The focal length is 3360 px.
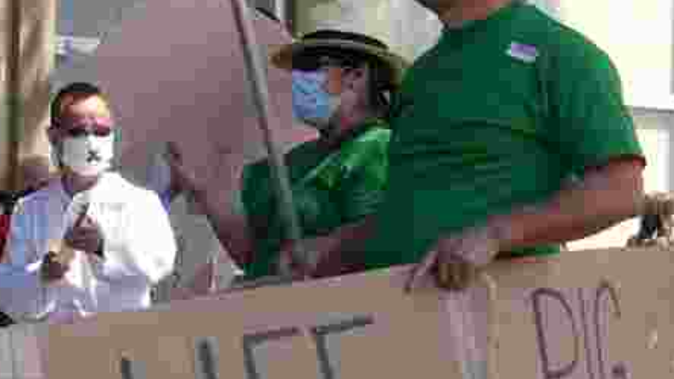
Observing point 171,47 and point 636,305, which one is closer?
point 636,305

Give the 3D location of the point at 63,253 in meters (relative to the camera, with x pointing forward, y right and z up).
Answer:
(11.58, -0.95, -0.22)

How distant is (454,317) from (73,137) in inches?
213

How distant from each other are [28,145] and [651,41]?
6736 millimetres

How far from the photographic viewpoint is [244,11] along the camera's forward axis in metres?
6.75

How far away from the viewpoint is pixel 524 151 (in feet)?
20.8

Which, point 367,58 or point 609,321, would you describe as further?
point 367,58

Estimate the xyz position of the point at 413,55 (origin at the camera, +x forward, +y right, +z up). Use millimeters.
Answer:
(21083, 475, 837)

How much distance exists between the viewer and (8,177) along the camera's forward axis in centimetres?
1760

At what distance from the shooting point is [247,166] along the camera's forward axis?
8.50 m

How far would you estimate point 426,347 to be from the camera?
623cm

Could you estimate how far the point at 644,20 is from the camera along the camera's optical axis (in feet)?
75.8

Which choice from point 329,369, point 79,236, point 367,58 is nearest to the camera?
point 329,369

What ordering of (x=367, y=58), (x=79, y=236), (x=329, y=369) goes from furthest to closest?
(x=79, y=236), (x=367, y=58), (x=329, y=369)

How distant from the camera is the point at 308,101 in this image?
344 inches

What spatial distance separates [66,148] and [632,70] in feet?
38.8

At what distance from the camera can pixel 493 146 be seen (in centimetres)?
632

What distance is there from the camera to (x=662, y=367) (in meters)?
6.63

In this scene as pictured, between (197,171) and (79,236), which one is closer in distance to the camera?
(197,171)

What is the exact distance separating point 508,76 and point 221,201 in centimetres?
200

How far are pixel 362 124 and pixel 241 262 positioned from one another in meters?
0.50

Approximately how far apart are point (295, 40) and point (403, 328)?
114 inches

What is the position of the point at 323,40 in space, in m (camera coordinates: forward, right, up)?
(8.62, -0.04, 0.38)
